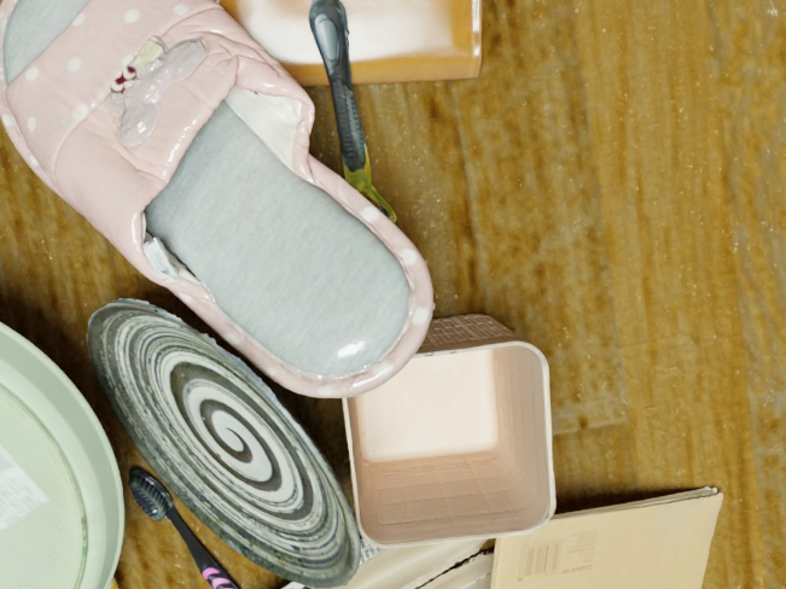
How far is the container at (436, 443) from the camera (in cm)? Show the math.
Edge pixels: (449, 316), (449, 540)
True span ≈ 11.0 cm
Apparent span = 540 - 316 = 224 px
Focal length ≈ 1110 px
Depth = focal length · true span / apparent span = 1110 · 11.0 / 224 = 54.5 cm
